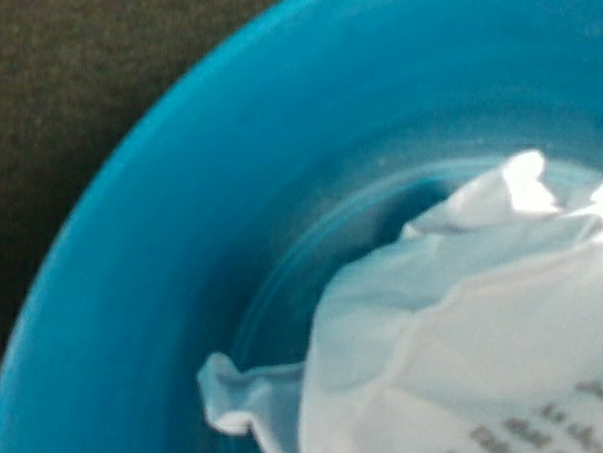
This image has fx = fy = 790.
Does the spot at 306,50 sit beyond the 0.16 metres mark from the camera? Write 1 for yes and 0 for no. 0
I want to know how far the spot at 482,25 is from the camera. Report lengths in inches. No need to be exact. 4 inches.
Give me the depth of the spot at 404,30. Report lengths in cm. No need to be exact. 9 centimetres.
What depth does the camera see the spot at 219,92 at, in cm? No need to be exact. 8 centimetres.
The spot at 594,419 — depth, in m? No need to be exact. 0.07 metres.
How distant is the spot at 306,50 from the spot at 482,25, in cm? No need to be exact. 2 centimetres.
